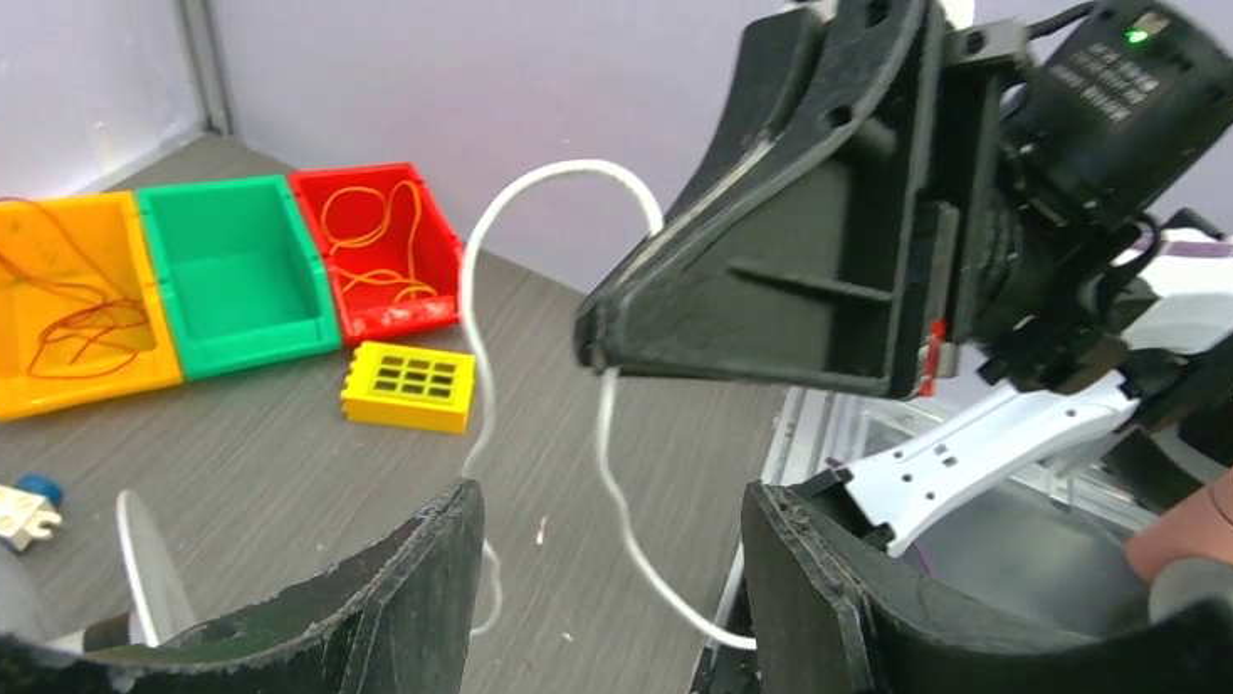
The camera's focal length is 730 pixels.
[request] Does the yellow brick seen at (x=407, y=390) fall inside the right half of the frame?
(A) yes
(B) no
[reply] B
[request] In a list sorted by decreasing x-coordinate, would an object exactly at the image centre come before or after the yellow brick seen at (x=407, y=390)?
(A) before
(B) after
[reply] A
